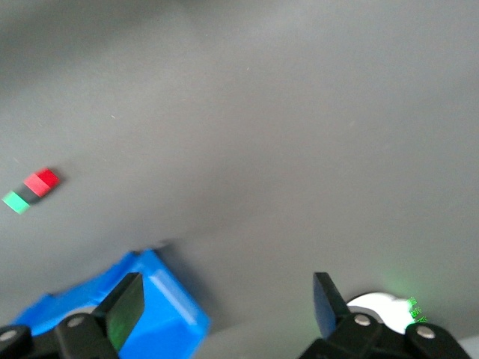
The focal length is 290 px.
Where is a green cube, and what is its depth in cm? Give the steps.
Position in the image: (13, 201)
Endpoints: (6, 194), (24, 210)
Span in pixels = √((24 - 6)² + (210 - 194)²) = 24 px
Physical span ≈ 5.4 cm
Depth = focal length · physical span / span in pixels = 290 · 5.4 / 24 = 65.2 cm
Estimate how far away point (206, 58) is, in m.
0.51
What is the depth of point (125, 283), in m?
0.14
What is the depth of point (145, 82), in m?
0.52
